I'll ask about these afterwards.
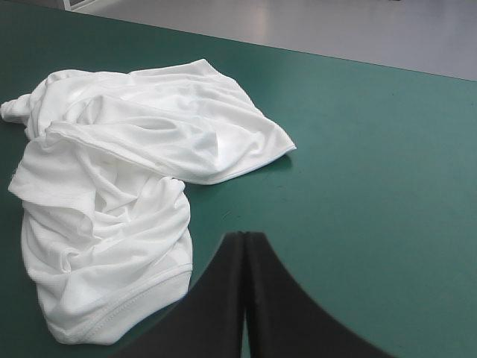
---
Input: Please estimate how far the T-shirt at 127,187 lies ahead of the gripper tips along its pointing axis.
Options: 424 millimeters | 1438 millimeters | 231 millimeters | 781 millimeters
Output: 231 millimeters
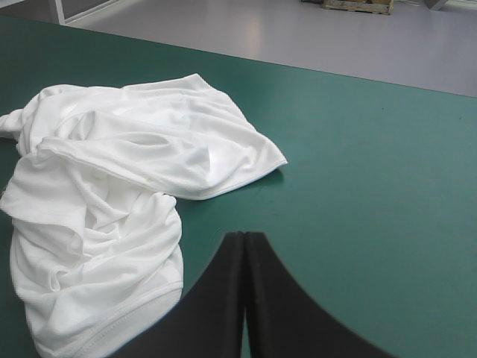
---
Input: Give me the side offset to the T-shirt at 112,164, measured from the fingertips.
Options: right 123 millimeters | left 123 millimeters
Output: left 123 millimeters
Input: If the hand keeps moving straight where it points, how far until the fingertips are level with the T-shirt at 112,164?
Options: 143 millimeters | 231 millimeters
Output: 231 millimeters
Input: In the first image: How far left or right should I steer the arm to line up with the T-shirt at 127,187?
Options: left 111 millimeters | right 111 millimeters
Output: left 111 millimeters
